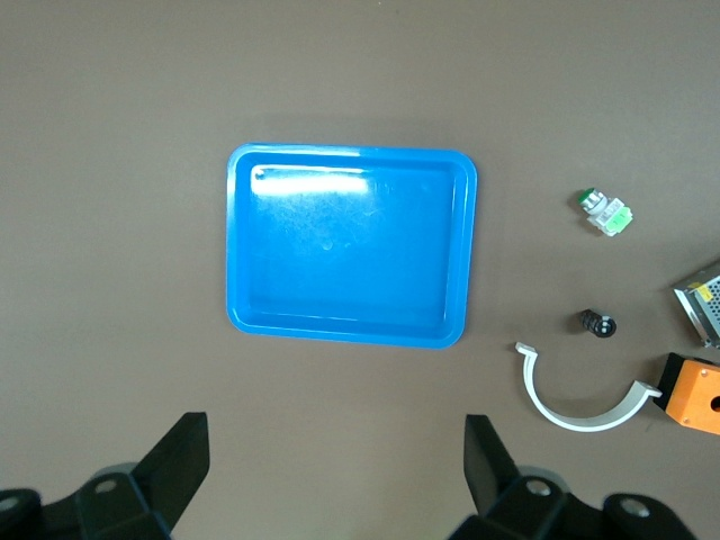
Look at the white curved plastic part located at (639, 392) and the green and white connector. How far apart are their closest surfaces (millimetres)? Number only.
173

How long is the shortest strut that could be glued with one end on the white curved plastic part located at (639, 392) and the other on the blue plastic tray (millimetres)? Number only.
74

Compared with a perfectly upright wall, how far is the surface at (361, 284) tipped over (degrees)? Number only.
89

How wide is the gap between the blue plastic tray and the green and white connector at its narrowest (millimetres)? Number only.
135

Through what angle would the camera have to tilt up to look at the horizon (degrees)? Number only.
80

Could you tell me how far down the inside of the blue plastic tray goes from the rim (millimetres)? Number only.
28

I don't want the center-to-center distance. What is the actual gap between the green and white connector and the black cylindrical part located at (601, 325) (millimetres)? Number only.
101

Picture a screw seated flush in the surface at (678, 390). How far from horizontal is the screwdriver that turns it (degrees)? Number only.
9

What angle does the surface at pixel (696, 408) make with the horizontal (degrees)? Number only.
3

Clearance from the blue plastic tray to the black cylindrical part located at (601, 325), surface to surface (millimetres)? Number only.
155

